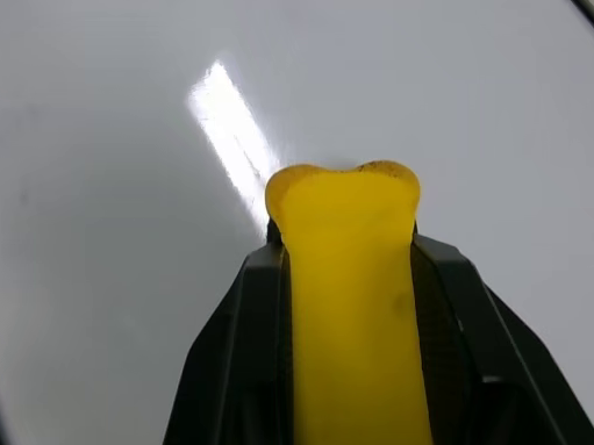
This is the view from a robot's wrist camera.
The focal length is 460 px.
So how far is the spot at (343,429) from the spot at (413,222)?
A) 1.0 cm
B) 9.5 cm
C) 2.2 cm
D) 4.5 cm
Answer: D) 4.5 cm
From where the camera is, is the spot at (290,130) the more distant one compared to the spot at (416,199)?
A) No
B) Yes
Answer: B) Yes
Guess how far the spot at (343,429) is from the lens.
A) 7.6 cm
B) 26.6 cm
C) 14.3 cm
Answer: A) 7.6 cm
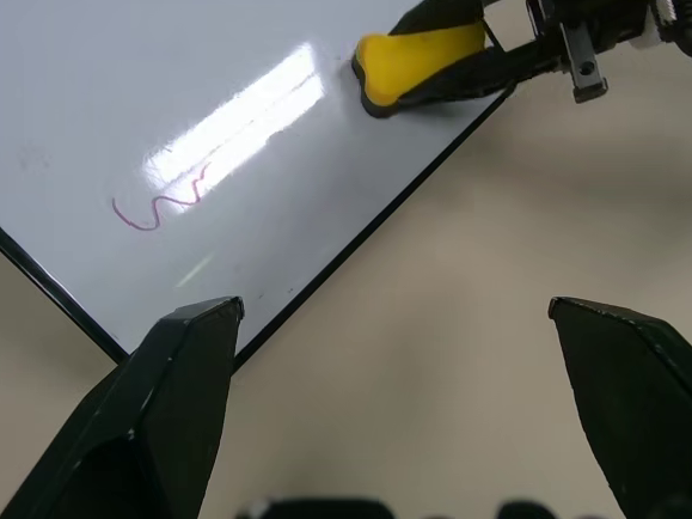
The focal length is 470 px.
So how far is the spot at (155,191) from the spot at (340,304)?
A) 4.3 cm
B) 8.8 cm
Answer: B) 8.8 cm
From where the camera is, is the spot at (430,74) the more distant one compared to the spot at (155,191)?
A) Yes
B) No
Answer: A) Yes
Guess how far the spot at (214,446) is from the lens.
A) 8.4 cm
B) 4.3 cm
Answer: A) 8.4 cm
